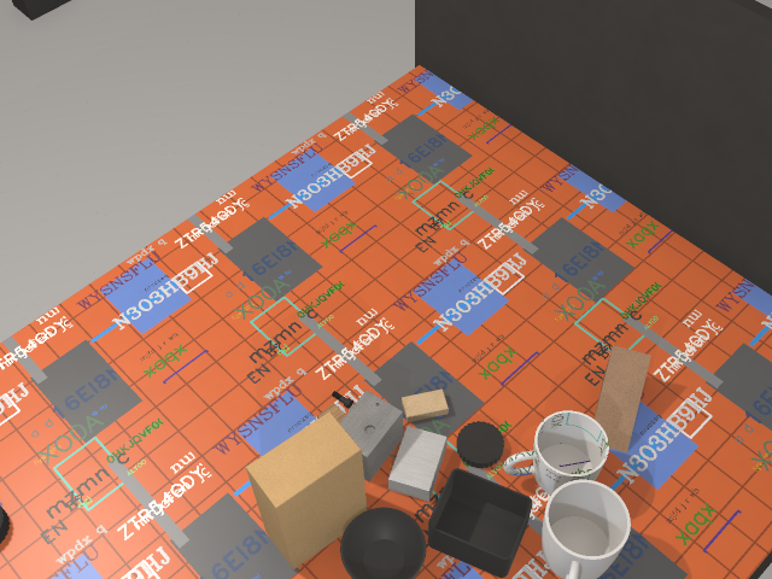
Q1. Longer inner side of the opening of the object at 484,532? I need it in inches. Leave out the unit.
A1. 3.8

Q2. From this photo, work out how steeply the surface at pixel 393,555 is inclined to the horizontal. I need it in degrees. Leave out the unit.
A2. 0

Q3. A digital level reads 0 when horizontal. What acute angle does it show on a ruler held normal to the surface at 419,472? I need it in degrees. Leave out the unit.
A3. 90

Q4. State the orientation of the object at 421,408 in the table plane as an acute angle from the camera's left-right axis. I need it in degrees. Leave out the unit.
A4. 13

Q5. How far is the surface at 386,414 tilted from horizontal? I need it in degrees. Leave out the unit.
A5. 0

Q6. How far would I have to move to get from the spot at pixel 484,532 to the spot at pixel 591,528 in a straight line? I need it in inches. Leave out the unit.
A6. 4.9

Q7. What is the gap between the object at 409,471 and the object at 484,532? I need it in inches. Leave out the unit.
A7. 0.7

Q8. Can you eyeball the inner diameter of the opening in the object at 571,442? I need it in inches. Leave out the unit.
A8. 3.1

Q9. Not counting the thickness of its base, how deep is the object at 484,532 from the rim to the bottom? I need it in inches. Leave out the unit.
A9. 2.1

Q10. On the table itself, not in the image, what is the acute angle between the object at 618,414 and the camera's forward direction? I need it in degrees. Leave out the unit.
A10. 20

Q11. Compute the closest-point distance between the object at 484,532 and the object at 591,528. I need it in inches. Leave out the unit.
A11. 0.7

